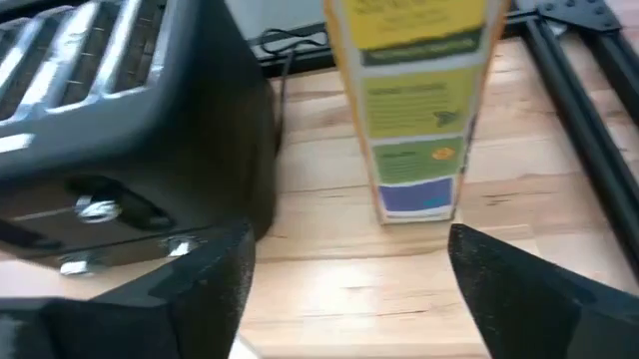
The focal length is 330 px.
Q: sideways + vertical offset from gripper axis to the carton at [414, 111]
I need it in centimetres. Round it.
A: Move the gripper 4 centimetres right and 3 centimetres up.
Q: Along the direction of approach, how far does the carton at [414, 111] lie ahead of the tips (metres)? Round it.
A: About 0.08 metres.
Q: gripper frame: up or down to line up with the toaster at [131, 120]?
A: Go up.
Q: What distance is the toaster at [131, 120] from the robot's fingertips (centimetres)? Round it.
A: Something like 17 centimetres.
